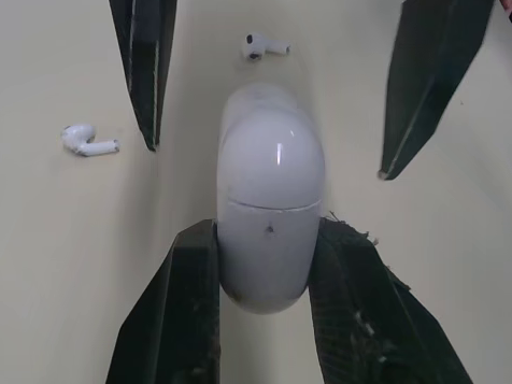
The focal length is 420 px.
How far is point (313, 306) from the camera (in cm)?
8.2
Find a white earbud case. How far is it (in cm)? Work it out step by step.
Position in the image: (269, 205)
Edge pixels: (216, 198), (322, 198)
Size in pixels = 322 - 216 = 106 px
Physical size ≈ 2.0 cm
Distance from the camera = focal length · physical size / size in pixels = 420 · 2.0 / 106 = 7.9 cm
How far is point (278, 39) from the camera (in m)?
0.27
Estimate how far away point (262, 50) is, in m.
0.26
